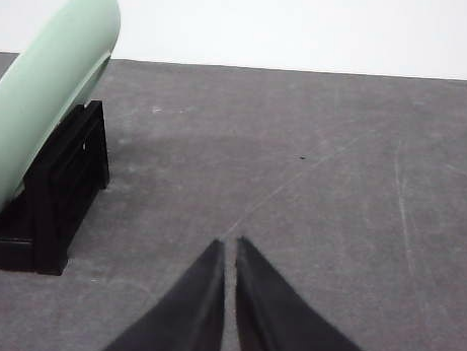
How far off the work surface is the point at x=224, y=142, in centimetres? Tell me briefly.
It's 0.0 cm up.
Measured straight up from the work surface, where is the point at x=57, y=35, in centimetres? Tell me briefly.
Its height is 15.8 cm.
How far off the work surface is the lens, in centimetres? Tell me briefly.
The camera is at 22.4 cm.
